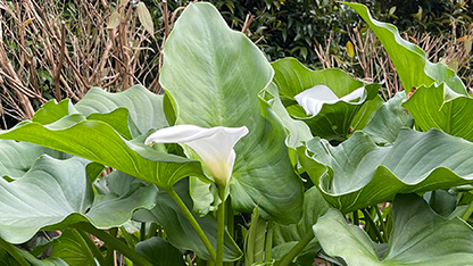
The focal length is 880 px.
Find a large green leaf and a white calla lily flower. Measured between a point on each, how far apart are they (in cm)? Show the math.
Large green leaf: at (413, 166), depth ≈ 122.3 cm
White calla lily flower: at (205, 146), depth ≈ 116.1 cm
Gap across the image ≈ 28.9 cm
Depth gap = 122.3 - 116.1 = 6.2 cm
Straight-line distance = √(gap across the image² + depth gap²) = √(28.9² + 6.2²) = 29.6 cm
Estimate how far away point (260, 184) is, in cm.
130.2
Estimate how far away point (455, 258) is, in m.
1.206
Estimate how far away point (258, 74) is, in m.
1.339
